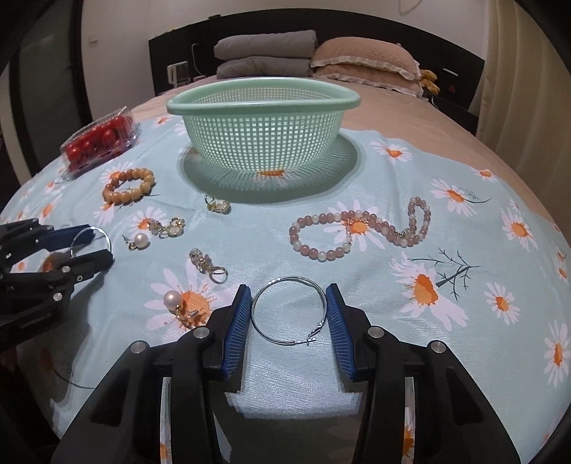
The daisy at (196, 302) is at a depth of 0.114m.
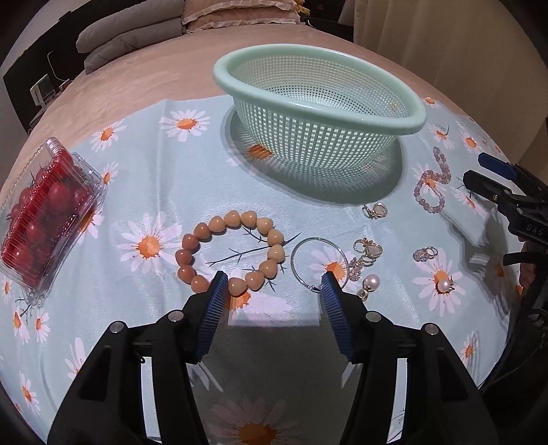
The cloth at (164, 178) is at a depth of 0.171m.
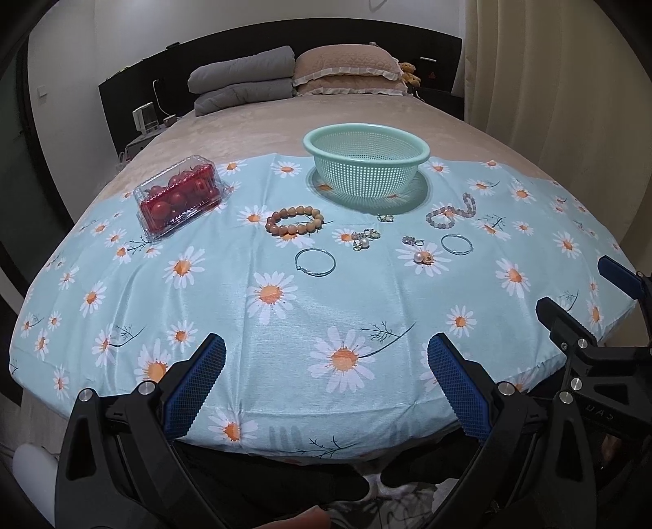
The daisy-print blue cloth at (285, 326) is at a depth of 0.237m.
